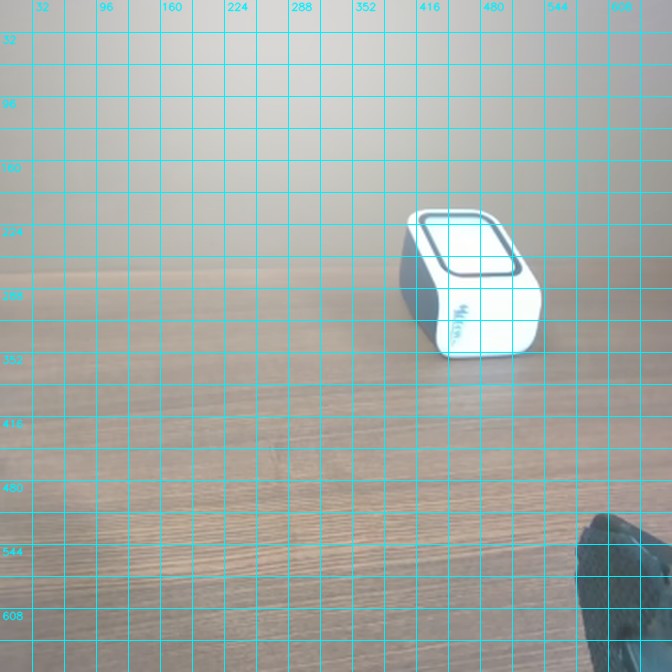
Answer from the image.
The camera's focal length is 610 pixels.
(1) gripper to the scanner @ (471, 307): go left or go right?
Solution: From what I can see, right.
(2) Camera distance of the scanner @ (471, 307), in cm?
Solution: 46.9 cm, roughly.
